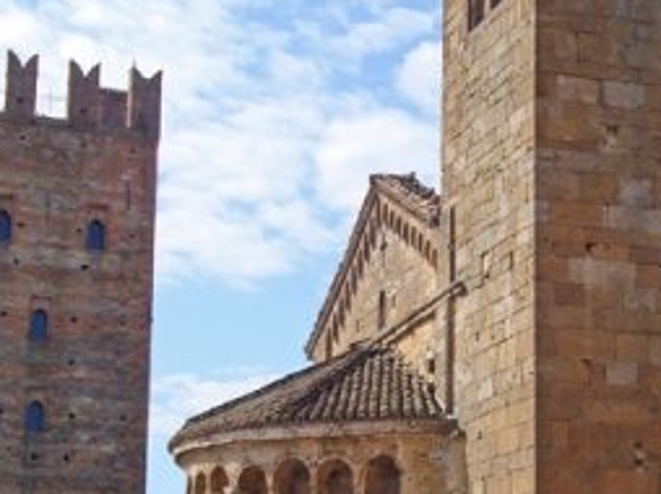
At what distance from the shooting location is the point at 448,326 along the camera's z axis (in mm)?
19379

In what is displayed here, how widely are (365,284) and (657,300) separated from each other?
338 inches

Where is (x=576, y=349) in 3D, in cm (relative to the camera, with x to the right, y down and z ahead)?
(274, 114, 1699)

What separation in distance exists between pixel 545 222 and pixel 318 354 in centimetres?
1155

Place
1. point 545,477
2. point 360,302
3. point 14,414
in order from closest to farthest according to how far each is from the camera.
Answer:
point 545,477 → point 360,302 → point 14,414

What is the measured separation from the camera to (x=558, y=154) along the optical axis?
1755 cm

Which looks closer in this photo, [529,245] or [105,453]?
[529,245]

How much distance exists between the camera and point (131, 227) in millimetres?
41253

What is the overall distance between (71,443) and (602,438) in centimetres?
2449

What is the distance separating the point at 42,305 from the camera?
3996cm

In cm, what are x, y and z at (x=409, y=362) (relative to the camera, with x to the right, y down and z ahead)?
(110, 161, 2145)

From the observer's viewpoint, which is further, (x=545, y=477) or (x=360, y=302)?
(x=360, y=302)

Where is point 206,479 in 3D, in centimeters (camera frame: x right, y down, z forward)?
(-160, 302, 2002)

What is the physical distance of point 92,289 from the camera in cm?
4047

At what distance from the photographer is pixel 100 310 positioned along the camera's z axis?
1588 inches

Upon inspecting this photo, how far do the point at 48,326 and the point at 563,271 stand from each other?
24.7 metres

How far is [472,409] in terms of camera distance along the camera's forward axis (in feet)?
60.3

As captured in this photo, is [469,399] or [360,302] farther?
[360,302]

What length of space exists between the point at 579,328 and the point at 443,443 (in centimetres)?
262

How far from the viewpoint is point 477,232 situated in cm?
1890

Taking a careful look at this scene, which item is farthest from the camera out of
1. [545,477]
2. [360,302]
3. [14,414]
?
[14,414]

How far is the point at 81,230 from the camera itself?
134ft

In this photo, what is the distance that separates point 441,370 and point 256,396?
9.29 feet
